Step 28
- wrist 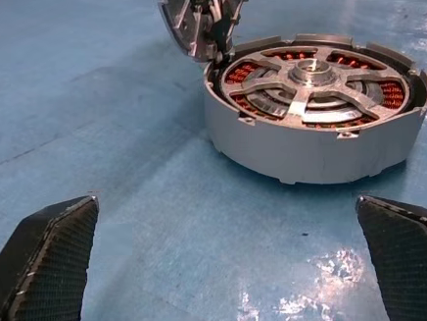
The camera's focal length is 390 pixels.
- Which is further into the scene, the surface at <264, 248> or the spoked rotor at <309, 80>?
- the spoked rotor at <309, 80>
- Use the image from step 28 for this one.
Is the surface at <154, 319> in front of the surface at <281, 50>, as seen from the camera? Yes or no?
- yes
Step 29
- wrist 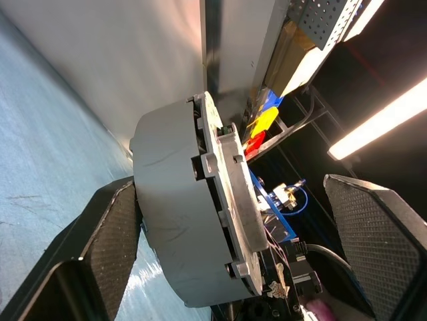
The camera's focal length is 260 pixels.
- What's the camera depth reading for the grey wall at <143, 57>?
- approximately 58.3 cm
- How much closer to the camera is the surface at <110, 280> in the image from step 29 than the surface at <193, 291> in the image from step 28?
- 5.0 cm
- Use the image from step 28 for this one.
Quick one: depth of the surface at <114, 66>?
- approximately 25.0 cm
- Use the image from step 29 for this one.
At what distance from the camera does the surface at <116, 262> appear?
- approximately 7.1 cm
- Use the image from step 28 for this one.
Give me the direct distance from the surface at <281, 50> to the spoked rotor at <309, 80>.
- approximately 4.3 cm
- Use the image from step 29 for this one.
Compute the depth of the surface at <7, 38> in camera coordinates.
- approximately 34.9 cm
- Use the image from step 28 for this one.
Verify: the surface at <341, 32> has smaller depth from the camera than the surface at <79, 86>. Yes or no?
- no
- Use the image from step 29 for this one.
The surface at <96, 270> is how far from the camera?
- approximately 6.1 cm
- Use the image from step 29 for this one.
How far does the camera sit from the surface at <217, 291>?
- approximately 9.0 cm
